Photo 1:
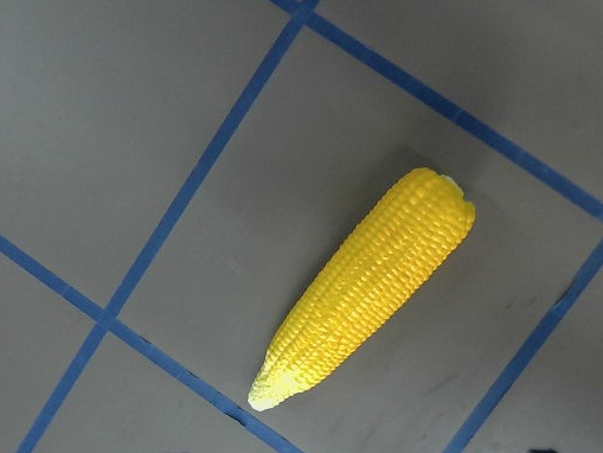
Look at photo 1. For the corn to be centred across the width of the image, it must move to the left.
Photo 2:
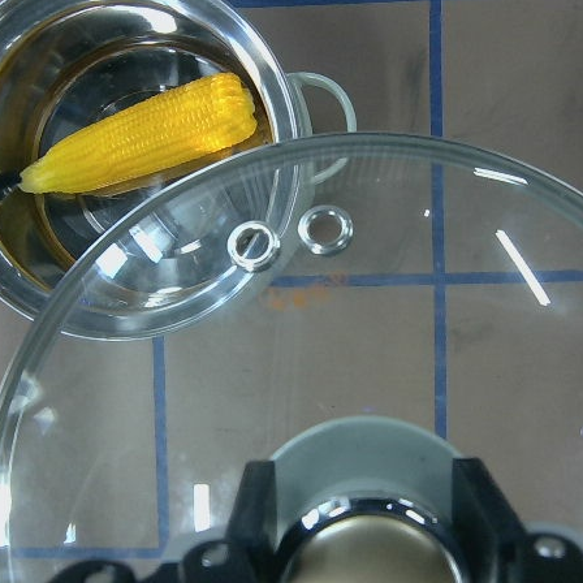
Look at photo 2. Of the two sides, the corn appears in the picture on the left.
